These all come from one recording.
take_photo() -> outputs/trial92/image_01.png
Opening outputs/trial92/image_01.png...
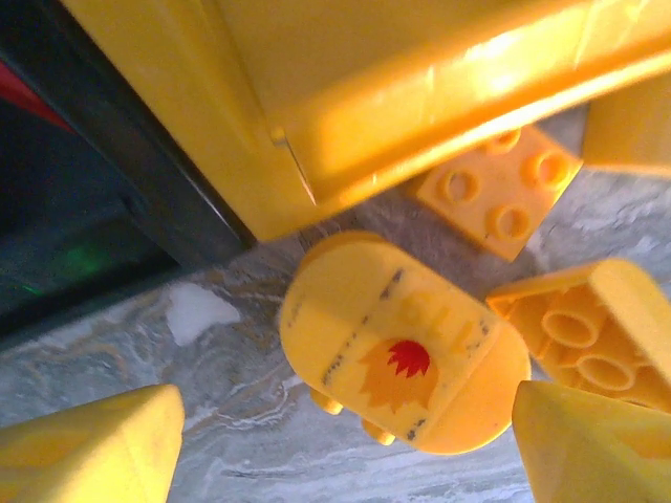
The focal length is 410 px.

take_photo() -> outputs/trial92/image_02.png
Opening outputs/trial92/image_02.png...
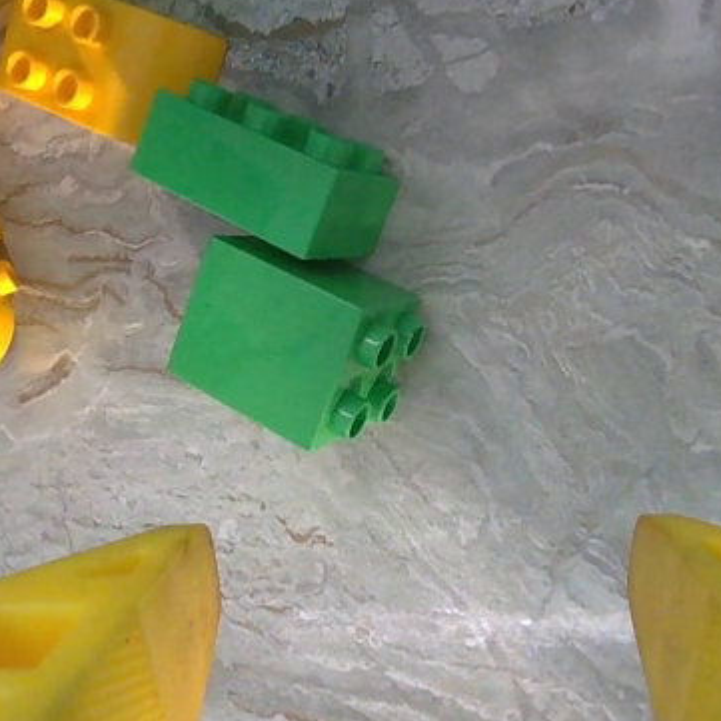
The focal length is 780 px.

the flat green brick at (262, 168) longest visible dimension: 56 millimetres
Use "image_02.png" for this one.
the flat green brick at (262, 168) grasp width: 26 millimetres
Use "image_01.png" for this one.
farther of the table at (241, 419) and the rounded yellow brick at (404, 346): The table
